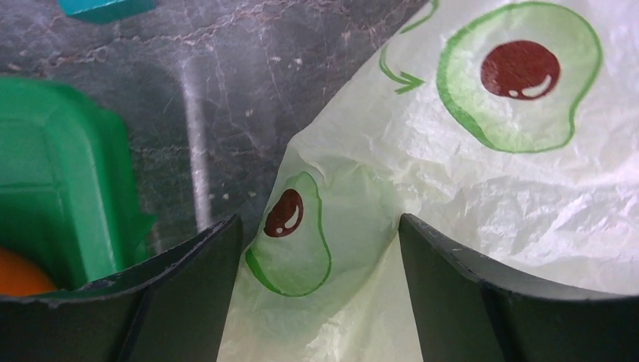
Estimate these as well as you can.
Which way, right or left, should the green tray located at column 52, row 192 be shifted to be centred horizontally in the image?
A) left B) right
B
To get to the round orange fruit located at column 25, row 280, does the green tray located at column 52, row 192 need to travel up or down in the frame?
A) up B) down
B
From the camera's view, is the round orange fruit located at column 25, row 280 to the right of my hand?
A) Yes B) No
B
